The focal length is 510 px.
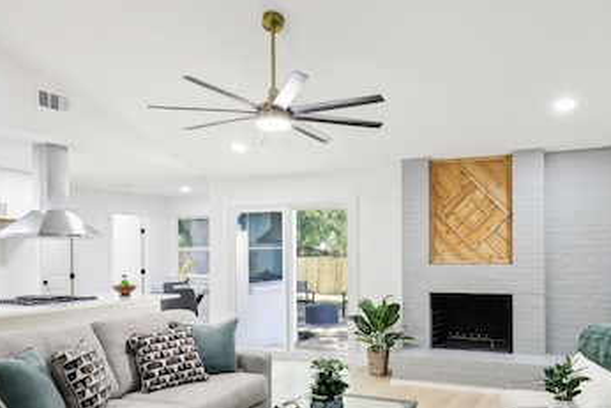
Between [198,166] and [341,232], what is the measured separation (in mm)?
2006

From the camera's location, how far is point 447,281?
5442 millimetres

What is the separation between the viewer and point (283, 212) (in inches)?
263

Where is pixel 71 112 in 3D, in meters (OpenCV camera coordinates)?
(-2.25, -0.86, 5.36)

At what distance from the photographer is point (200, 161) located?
21.5 feet

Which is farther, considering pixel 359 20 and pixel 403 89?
pixel 403 89

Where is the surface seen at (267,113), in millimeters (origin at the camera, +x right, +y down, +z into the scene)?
(-217, -526, 3222)

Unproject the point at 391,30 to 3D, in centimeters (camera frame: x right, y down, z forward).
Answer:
(62, -120, 377)

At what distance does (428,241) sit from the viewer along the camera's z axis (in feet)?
18.3

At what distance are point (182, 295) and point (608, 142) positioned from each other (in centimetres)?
573

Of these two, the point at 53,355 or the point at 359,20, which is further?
the point at 359,20

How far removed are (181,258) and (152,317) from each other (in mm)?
6200

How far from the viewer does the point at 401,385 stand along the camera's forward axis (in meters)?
5.01

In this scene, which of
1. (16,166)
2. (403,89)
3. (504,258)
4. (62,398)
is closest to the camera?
(62,398)

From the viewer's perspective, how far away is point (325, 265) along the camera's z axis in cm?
643

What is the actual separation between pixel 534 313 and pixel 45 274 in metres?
6.78

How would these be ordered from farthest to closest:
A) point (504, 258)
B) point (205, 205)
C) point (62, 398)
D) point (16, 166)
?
1. point (205, 205)
2. point (16, 166)
3. point (504, 258)
4. point (62, 398)

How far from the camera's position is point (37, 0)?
414 centimetres

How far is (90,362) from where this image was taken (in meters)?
2.81

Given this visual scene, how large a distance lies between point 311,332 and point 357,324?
1279mm

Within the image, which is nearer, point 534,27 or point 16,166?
point 534,27

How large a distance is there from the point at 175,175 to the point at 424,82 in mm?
4197

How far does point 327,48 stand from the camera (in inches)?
159
